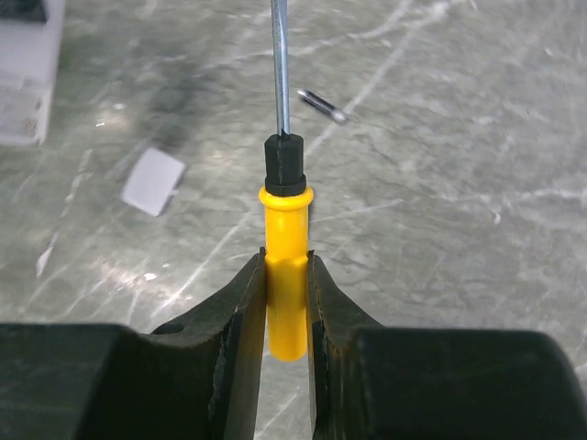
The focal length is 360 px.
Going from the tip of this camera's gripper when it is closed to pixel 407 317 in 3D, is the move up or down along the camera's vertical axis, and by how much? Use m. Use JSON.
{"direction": "down", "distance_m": 0.063}

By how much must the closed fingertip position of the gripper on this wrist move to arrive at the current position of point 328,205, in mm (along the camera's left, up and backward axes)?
(-28, 28, -149)

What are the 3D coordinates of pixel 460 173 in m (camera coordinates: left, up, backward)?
(-0.135, 0.037, -0.302)

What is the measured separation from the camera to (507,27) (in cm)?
30.9

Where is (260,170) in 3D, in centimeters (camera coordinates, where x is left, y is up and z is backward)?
(3.3, 3.9, -29.7)

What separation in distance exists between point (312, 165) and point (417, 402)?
27.5 cm

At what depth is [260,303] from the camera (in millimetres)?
93

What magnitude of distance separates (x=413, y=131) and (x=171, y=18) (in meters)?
0.22

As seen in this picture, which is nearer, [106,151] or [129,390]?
[129,390]

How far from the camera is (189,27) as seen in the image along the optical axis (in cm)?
30.0

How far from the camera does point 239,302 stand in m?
0.09

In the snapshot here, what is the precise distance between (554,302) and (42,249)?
1.394 ft

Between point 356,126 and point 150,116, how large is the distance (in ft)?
0.56

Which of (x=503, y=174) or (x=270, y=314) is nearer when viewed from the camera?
(x=270, y=314)

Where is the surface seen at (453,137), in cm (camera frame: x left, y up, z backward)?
(-12.9, 6.8, -30.3)

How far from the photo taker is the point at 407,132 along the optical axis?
11.90 inches

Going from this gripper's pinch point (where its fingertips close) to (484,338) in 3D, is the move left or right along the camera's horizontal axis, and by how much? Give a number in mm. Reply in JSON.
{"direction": "right", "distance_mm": 23}

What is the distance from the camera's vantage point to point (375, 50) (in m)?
0.30

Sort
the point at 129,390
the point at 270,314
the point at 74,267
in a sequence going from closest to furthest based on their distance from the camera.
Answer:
the point at 129,390, the point at 270,314, the point at 74,267

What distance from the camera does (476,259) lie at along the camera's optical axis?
0.30 meters

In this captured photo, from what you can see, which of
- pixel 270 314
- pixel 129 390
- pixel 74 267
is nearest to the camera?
pixel 129 390

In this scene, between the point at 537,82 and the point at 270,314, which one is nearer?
the point at 270,314

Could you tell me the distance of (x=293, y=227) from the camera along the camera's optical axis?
0.12m

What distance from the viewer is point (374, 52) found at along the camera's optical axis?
0.998 ft

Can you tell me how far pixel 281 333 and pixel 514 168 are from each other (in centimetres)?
26.9

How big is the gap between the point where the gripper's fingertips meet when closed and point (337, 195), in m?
0.16

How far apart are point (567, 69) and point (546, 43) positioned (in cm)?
2.9
